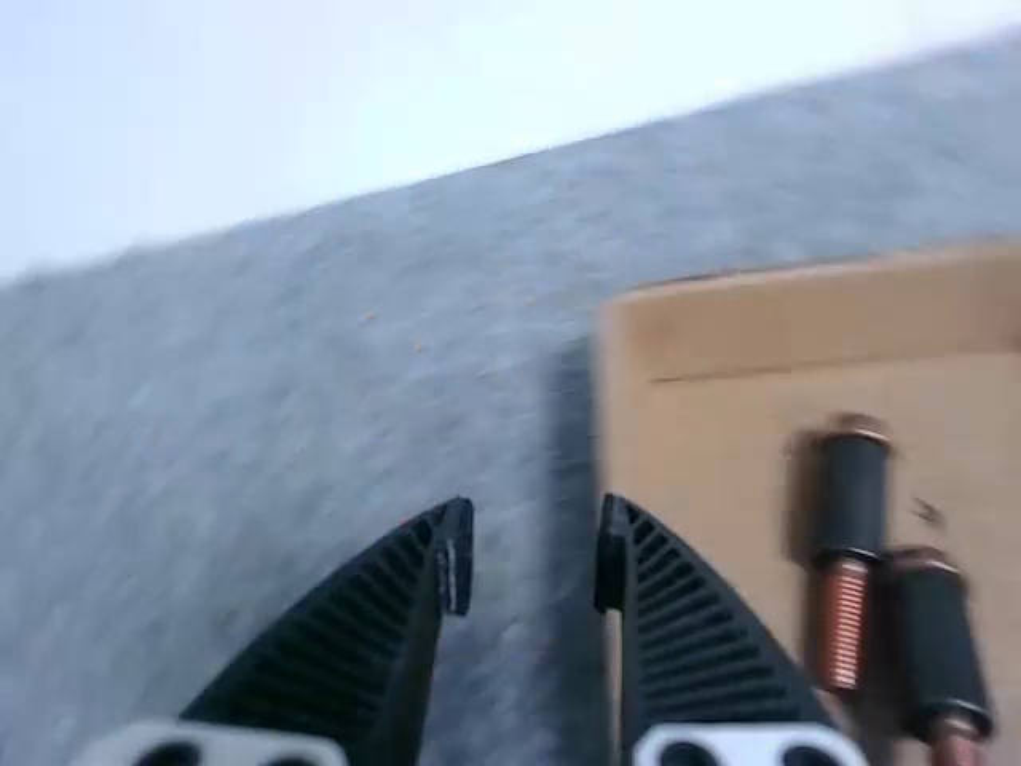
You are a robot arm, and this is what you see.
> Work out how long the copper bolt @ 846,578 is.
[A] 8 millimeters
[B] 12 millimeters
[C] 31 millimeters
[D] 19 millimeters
C
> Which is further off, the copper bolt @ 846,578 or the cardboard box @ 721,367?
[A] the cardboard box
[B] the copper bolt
A
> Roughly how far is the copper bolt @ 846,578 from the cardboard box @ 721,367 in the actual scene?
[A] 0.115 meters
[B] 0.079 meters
B
